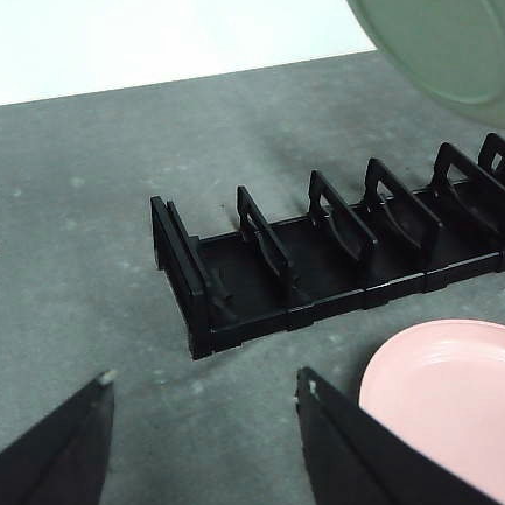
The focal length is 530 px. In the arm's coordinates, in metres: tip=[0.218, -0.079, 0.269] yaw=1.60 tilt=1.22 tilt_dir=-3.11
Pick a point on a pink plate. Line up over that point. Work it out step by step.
Pink plate: pixel (478, 411)
Going straight down, the gripper lands: below the picture
Offset right in the picture ≈ 0.192 m
Offset up in the picture ≈ 0.146 m
Picture right, in the arm's axes = (cos(yaw), sin(yaw)) = (cos(1.60), sin(1.60)) = (-0.029, 1.000)
Picture up, in the arm's axes = (-sin(yaw), cos(yaw)) = (-1.000, -0.029)
Move = offset right × picture right + offset up × picture up = 0.192 × (-0.029, 1.000) + 0.146 × (-1.000, -0.029) = (-0.152, 0.188) m
Target = tip + move = (0.218, -0.079) + (-0.152, 0.188) = (0.066, 0.109) m
Distance to move = √((-0.152)² + 0.188²) = 0.242 m
Lined up before moving (within 0.02 m)? 0.242 ≥ 0.02, so no
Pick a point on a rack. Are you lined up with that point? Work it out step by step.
Rack: pixel (351, 240)
Going straight down, the gripper lands: below the picture
Offset right in the picture ≈ 0.123 m
Offset up in the picture ≈ 0.289 m
Picture right, in the arm's axes = (cos(yaw), sin(yaw)) = (cos(1.60), sin(1.60)) = (-0.029, 1.000)
Picture up, in the arm's axes = (-sin(yaw), cos(yaw)) = (-1.000, -0.029)
Move = offset right × picture right + offset up × picture up = 0.123 × (-0.029, 1.000) + 0.289 × (-1.000, -0.029) = (-0.293, 0.115) m
Target = tip + move = (0.218, -0.079) + (-0.293, 0.115) = (-0.075, 0.036) m
Distance to move = √((-0.293)² + 0.115²) = 0.315 m
Lined up (within 0.02 m)? 0.315 ≥ 0.02, so no
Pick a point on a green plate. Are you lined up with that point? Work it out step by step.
Green plate: pixel (462, 39)
Going straight down, the gripper lands: below the picture
Offset right in the picture ≈ 0.121 m
Offset up in the picture ≈ 0.186 m
Picture right, in the arm's axes = (cos(yaw), sin(yaw)) = (cos(1.60), sin(1.60)) = (-0.029, 1.000)
Picture up, in the arm's axes = (-sin(yaw), cos(yaw)) = (-1.000, -0.029)
Move = offset right × picture right + offset up × picture up = 0.121 × (-0.029, 1.000) + 0.186 × (-1.000, -0.029) = (-0.190, 0.116) m
Target = tip + move = (0.218, -0.079) + (-0.190, 0.116) = (0.028, 0.037) m
Distance to move = √((-0.190)² + 0.116²) = 0.223 m
Lined up (within 0.02 m)? 0.223 ≥ 0.02, so no
